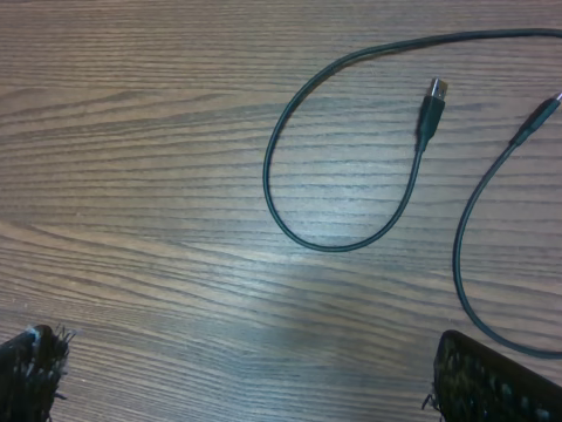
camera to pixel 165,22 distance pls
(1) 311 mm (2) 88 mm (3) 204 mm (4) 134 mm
(1)
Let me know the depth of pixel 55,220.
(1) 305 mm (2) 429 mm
(1)
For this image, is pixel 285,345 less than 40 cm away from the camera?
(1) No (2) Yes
(2)
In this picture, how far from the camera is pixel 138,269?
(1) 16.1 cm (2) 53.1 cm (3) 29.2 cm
(3)
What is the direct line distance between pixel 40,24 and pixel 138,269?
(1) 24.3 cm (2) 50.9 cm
(1)
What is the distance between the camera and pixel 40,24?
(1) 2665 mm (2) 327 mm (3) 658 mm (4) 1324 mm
(2)
